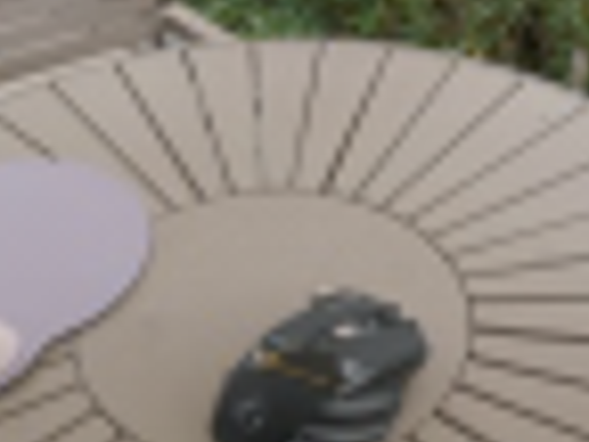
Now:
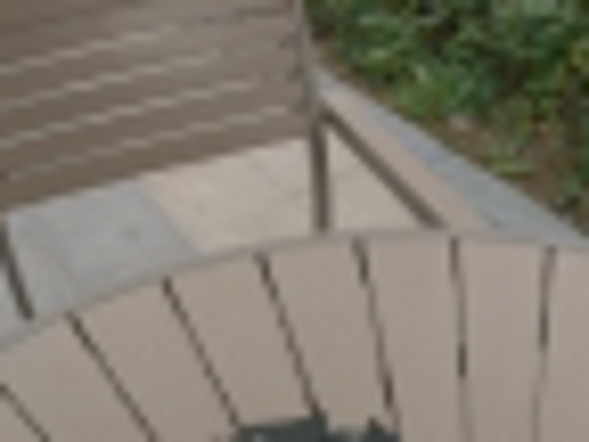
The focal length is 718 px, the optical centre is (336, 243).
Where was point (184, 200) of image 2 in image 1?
hidden
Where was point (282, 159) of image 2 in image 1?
hidden
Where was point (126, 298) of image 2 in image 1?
[25, 96]
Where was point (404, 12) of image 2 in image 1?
out of view
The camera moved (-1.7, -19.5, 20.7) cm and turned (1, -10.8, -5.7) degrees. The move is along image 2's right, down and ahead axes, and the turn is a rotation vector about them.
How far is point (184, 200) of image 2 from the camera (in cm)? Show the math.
Match in image 1: hidden, so can't triangulate
Depth by eye ≈ 192.1 cm
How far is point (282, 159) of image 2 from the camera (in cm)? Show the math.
Match in image 1: hidden, so can't triangulate
Depth by eye ≈ 208.6 cm
